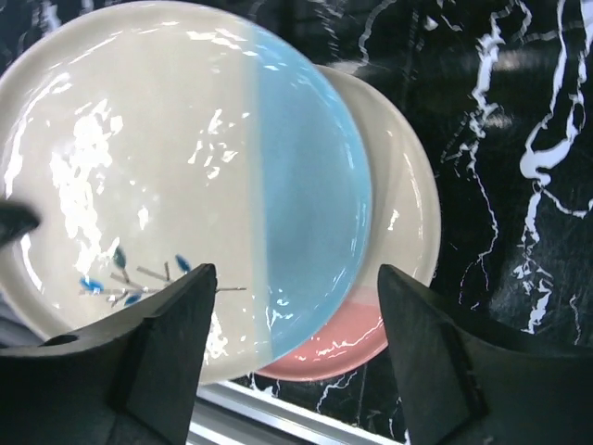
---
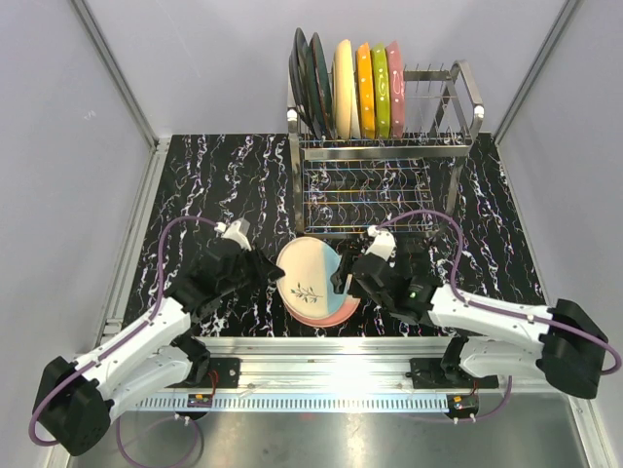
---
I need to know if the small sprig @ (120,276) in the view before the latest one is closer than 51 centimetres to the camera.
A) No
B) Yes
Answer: B
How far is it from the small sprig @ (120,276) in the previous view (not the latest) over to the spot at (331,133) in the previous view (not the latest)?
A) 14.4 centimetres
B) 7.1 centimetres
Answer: A
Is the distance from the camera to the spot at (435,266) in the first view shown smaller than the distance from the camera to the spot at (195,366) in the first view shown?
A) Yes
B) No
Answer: B
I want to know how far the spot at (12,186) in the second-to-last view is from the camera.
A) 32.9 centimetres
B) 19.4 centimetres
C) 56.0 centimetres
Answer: B
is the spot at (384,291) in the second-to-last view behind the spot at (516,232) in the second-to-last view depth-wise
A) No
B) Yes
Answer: A
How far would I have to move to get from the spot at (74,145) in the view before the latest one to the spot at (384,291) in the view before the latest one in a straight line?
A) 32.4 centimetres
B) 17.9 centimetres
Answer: B
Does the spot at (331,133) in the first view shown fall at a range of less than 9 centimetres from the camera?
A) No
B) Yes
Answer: A
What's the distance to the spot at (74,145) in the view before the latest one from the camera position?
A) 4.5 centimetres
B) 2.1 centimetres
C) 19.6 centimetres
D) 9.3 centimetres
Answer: C
